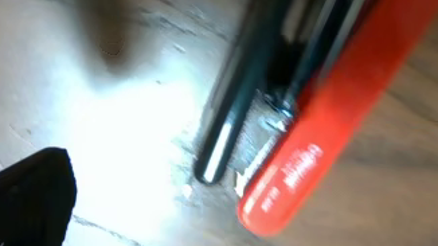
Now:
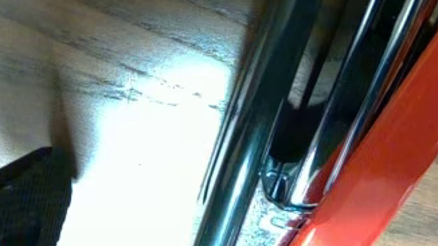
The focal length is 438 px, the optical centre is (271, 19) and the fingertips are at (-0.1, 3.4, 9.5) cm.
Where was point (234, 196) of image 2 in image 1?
[236, 103]
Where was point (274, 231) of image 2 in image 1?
[268, 130]
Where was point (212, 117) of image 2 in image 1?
[222, 45]
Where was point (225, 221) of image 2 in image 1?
[228, 121]
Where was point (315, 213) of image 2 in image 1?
[297, 116]
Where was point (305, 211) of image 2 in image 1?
[292, 114]
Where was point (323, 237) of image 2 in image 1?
[304, 133]
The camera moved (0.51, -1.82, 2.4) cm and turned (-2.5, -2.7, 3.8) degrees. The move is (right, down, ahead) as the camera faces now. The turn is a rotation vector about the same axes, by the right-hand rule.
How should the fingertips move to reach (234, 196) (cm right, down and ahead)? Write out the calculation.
In image 1: (236, 103)
Lens distortion: small
With the camera's turn undone = (236, 103) rotated by (2.5, 2.7, -3.8) degrees = (262, 85)
Shift in y = 85 - 196 = -111 px
Pixels from centre = 85 - 19 = 66 px
Depth = (focal length * move down - pixels from centre * move ahead) / shift = (438 * (-1.82) - 66 * 2.4) / (-111) = (-797.16 - 158.4) / (-111) = -955.56 / (-111) = 8.6 cm
Right of the camera = (x - centre x) * depth / focal length = (234 - 271) * 8.6 / 438 = -0.7 cm
Down from the camera = (y - centre y) * depth / focal length = (196 - 19) * 8.6 / 438 = 3.5 cm
From the fingertips = (right, down, depth) - fingertips = (-0.7, 3.5, 8.6) - (-0.1, 3.4, 9.5) = (-0.6, 0.1, -0.9) cm
Between the fingers? yes
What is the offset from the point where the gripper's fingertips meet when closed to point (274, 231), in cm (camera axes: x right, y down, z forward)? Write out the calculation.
In image 1: (268, 130)
Lens distortion: small
With the camera's turn undone = (268, 130) rotated by (2.5, 2.7, -3.8) degrees = (295, 109)
Shift in y = 109 - 231 = -122 px
Pixels from centre = 109 - 19 = 90 px
Depth = (focal length * move down - pixels from centre * move ahead) / shift = (438 * (-1.82) - 90 * 2.4) / (-122) = (-797.16 - 216) / (-122) = -1013.16 / (-122) = 8.3 cm
Right of the camera = (x - centre x) * depth / focal length = (274 - 271) * 8.3 / 438 = 0.1 cm
Down from the camera = (y - centre y) * depth / focal length = (231 - 19) * 8.3 / 438 = 4.0 cm
From the fingertips = (right, down, depth) - fingertips = (0.1, 4.0, 8.3) - (-0.1, 3.4, 9.5) = (0.2, 0.6, -1.2) cm
Between the fingers? yes
